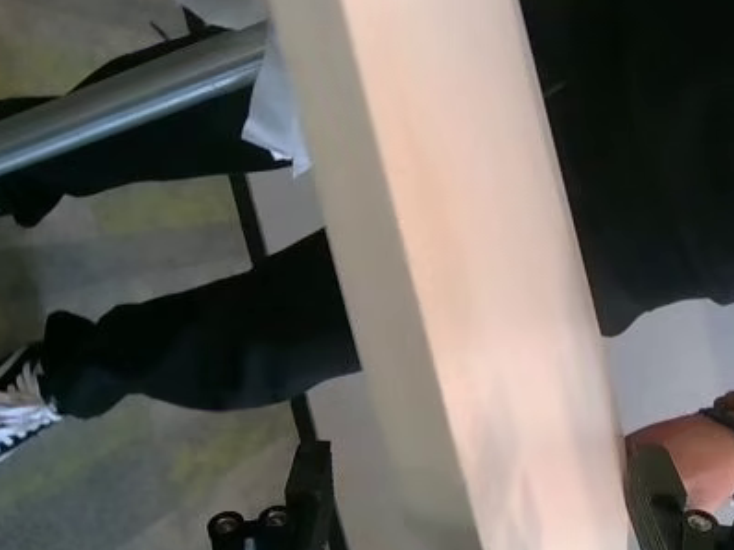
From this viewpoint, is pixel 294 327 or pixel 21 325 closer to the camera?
pixel 294 327

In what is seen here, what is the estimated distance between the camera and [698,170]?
20.21 inches

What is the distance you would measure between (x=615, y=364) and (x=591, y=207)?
2.755 feet

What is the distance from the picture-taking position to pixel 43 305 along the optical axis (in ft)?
3.56

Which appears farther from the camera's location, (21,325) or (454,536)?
(21,325)

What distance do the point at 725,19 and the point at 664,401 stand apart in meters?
0.96

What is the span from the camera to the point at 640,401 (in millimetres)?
1316

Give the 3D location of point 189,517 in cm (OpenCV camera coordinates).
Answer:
(-29.5, 40.6, 125.2)

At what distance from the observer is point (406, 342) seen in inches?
5.75

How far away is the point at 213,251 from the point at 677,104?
1105 millimetres

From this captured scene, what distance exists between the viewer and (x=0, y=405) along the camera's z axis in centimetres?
88.6

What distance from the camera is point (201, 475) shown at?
130.2 cm

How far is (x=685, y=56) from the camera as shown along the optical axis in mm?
497

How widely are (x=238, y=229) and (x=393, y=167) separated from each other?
1.45 meters

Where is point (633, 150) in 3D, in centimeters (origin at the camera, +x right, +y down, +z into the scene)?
(20.2, -9.5, 53.5)

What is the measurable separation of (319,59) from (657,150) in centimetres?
44.1

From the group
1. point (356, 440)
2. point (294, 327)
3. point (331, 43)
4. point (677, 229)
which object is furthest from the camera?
point (356, 440)

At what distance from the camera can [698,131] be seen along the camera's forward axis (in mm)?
504

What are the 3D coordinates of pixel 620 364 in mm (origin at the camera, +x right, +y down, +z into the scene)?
(472, 167, 1320)

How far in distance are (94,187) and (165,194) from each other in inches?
17.67

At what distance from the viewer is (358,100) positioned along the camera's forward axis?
0.14 meters

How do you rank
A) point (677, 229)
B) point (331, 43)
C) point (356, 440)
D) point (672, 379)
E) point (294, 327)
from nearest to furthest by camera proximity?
point (331, 43) → point (677, 229) → point (294, 327) → point (672, 379) → point (356, 440)

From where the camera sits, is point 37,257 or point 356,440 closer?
point 37,257
